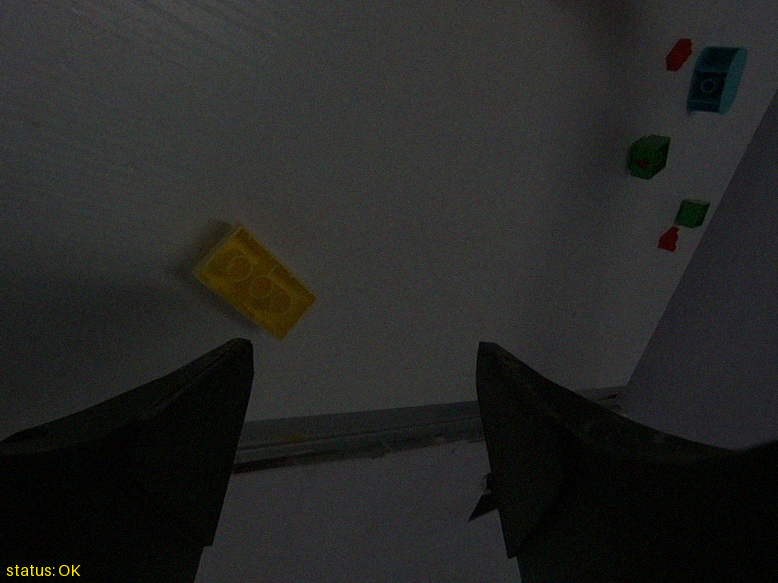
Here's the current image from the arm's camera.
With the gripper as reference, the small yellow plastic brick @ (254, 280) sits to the left.
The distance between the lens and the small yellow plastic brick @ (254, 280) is 23.1 cm.
